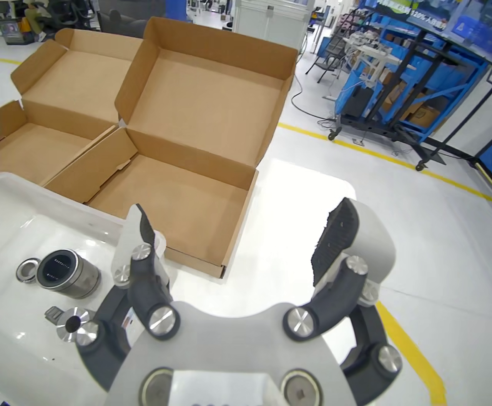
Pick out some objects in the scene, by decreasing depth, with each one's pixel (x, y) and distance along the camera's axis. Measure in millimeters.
1. blue rolling cart: [437, 90], 1699 mm
2. open cardboard box: [78, 76], 443 mm
3. open cardboard box: [201, 107], 389 mm
4. metal cylindrical bearing: [64, 272], 229 mm

